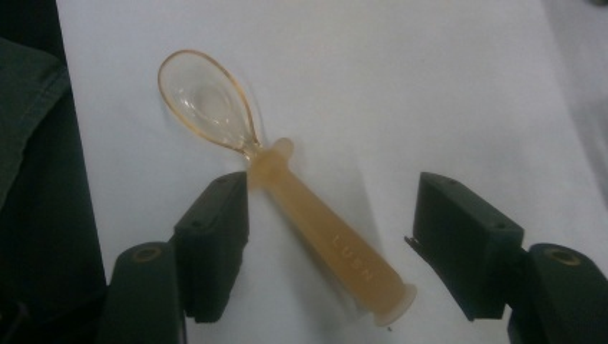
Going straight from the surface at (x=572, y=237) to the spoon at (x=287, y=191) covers one hundred thirty millimetres.
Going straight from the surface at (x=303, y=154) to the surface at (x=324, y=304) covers sixty-four millimetres.
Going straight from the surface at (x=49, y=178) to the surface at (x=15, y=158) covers twenty-one millimetres.
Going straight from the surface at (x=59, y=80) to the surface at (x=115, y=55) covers ninety-five millimetres.
